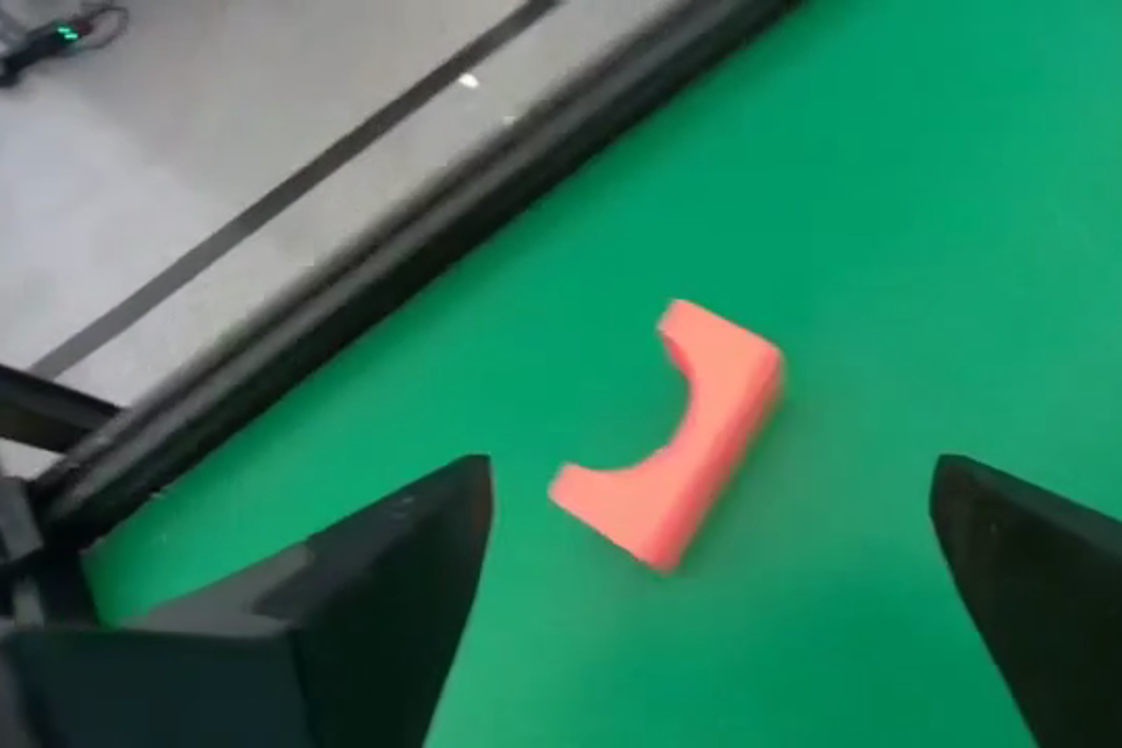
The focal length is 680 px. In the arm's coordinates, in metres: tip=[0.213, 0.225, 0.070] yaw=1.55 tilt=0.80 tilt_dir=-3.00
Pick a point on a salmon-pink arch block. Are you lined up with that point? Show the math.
Salmon-pink arch block: at (643, 501)
Going straight down, the gripper lands at: (740, 569)
Gap right in the picture ≈ -0.019 m
Gap up in the picture ≈ 0.011 m
Picture right, in the arm's axes = (cos(yaw), sin(yaw)) = (cos(1.55), sin(1.55)) = (0.021, 1.000)
Picture up, in the arm's axes = (-sin(yaw), cos(yaw)) = (-1.000, 0.021)
Move = gap right × picture right + gap up × picture up = -0.019 × (0.021, 1.000) + 0.011 × (-1.000, 0.021) = (-0.011, -0.019) m
New position = tip + move = (0.213, 0.225) + (-0.011, -0.019) = (0.202, 0.206) m
Distance to move = √((-0.011)² + (-0.019)²) = 0.022 m
Lined up (within 0.02 m)? 0.022 ≥ 0.02, so no
